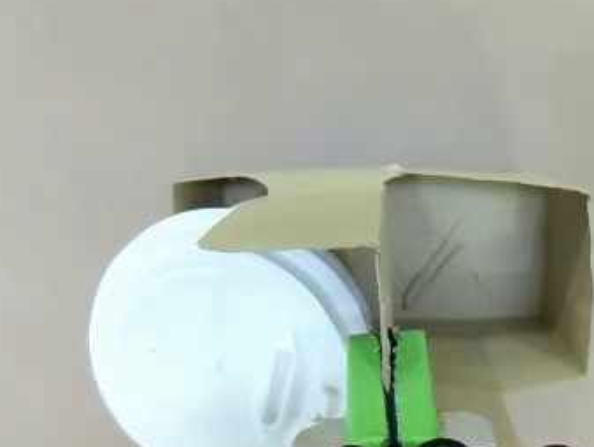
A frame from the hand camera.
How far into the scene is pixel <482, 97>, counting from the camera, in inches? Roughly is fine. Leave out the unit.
15
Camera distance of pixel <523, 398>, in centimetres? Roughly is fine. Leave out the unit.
38
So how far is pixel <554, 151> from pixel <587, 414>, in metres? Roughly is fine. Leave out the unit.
0.17
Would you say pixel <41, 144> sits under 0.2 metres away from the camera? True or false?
False
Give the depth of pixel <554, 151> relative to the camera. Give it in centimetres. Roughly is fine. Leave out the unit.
37
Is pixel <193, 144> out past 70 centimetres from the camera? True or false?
False
